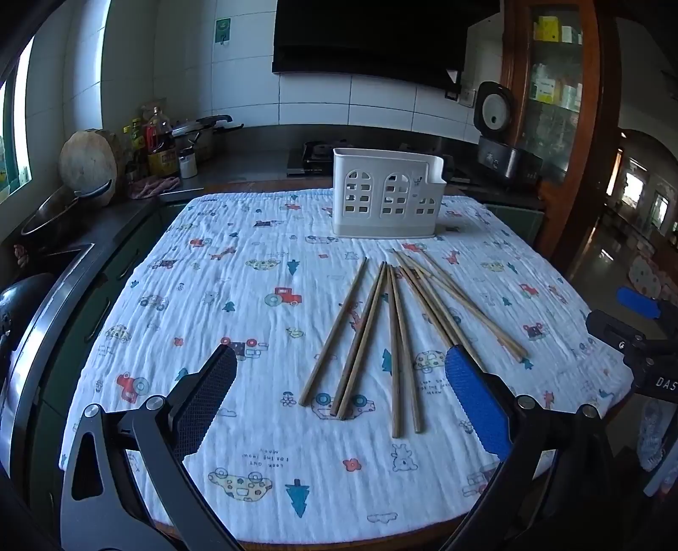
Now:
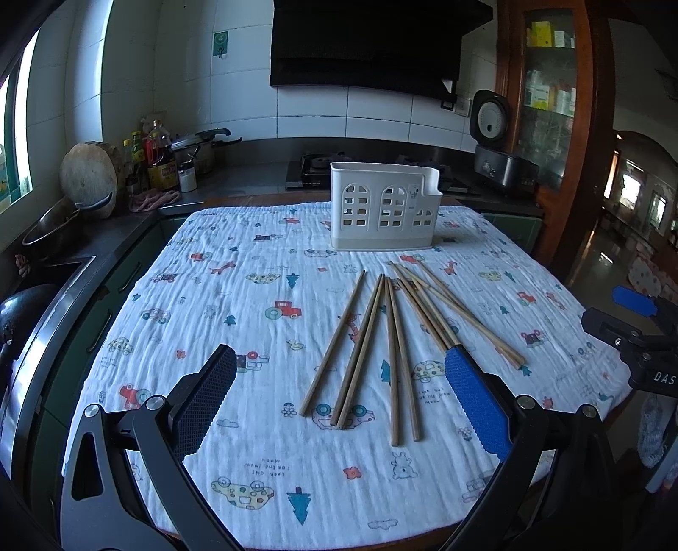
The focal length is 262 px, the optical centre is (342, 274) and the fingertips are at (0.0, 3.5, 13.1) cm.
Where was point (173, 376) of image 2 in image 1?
[170, 364]
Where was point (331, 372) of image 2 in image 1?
[332, 360]
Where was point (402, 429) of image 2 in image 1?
[403, 420]
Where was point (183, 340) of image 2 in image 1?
[181, 328]
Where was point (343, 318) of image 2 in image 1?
[344, 306]
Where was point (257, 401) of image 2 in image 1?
[256, 389]
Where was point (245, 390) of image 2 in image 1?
[244, 379]
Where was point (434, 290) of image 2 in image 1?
[437, 279]
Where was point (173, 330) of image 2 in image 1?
[171, 317]
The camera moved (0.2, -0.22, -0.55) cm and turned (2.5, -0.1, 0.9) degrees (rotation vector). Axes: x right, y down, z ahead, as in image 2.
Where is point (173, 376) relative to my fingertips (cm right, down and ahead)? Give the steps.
In image 1: (170, 364)
Lens distortion: too large to triangulate
Estimated depth ≈ 22.2 cm
Right of the camera ≈ -18.1 cm
Down from the camera ≈ 11.0 cm
Offset = (right, down, depth) - fingertips = (-18.1, 11.0, 22.2) - (0.0, 3.5, 13.1) = (-18.1, 7.5, 9.1) cm
Between the fingers? no
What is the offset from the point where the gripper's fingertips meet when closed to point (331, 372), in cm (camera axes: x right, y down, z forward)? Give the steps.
In image 1: (332, 360)
Lens distortion: small
Corrected for the turn = (332, 360) rotated by (-2.5, 0.1, -0.9) degrees = (334, 373)
Shift in x = 334 - 331 = 3 px, too small to triangulate
Estimated depth ≈ 25.2 cm
Right of the camera ≈ -1.0 cm
Down from the camera ≈ 9.9 cm
Offset = (right, down, depth) - fingertips = (-1.0, 9.9, 25.2) - (0.0, 3.5, 13.1) = (-1.0, 6.4, 12.1) cm
Between the fingers? no
